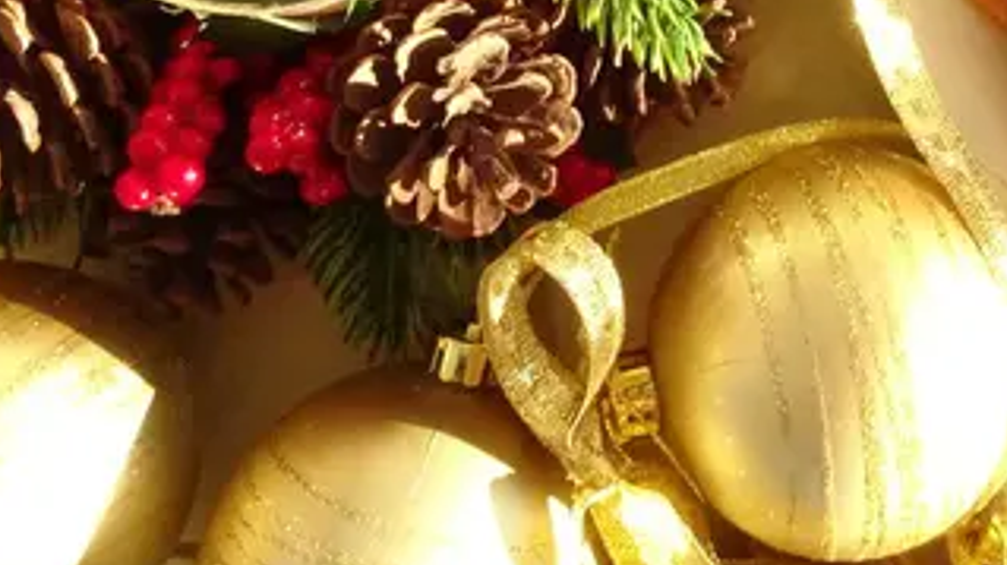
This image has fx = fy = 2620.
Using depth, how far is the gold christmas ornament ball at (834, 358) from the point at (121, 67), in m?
0.124
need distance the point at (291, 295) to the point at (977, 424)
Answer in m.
0.134
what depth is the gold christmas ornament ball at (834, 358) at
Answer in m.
0.406
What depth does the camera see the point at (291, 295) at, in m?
0.473
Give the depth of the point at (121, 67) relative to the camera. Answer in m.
0.424
